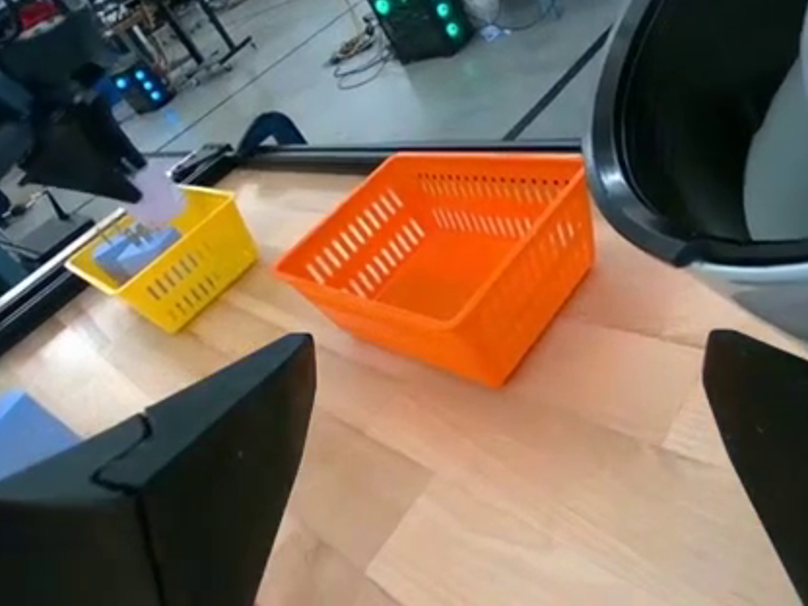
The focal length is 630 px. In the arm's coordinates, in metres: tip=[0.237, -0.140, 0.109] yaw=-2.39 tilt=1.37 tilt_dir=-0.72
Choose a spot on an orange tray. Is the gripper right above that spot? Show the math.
Orange tray: at (445, 263)
Going straight down, the gripper lands: below the picture
Error right in the picture ~ -0.076 m
Error up in the picture ~ 0.227 m
Picture right, in the arm's axes = (cos(yaw), sin(yaw)) = (cos(-2.39), sin(-2.39)) = (-0.731, -0.683)
Picture up, in the arm's axes = (-sin(yaw), cos(yaw)) = (0.683, -0.731)
Move = error right * picture right + error up * picture up = -0.076 * (-0.731, -0.683) + 0.227 * (0.683, -0.731) = (0.211, -0.114) m
Target = tip + move = (0.237, -0.140) + (0.211, -0.114) = (0.448, -0.254) m
Length of the move = sqrt(0.211**2 + (-0.114)**2) = 0.240 m
Lined up (within 0.02 m)? 0.240 >= 0.02, so no
